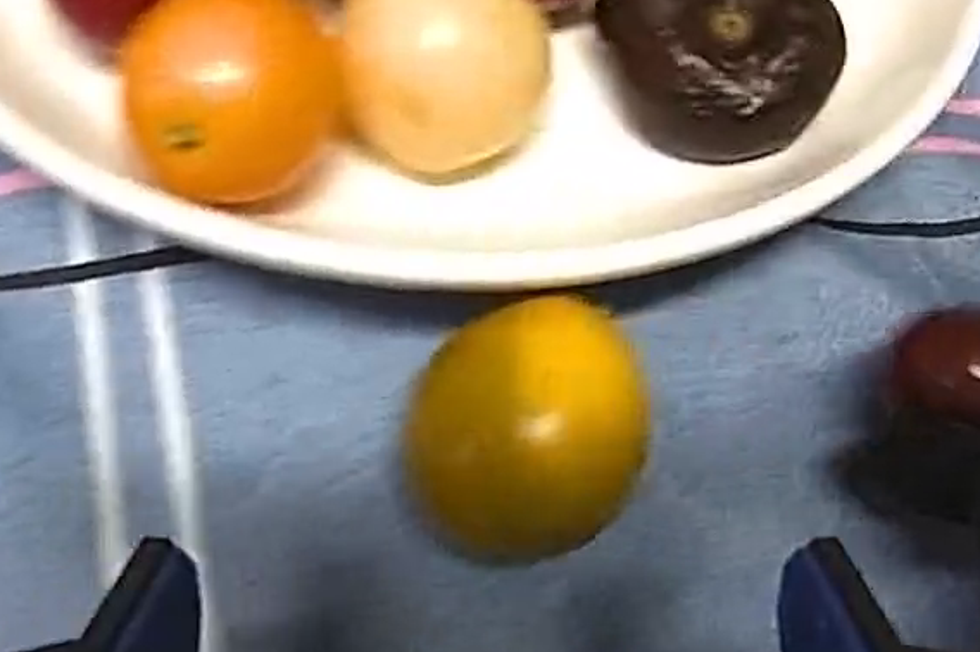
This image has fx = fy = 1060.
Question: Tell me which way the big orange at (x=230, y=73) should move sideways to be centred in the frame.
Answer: right

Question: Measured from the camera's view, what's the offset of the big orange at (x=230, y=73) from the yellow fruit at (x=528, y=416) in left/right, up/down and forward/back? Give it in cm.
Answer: 4.5cm to the left, then 5.2cm up, then 0.3cm forward

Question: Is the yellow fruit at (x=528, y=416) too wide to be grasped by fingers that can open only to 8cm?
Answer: no

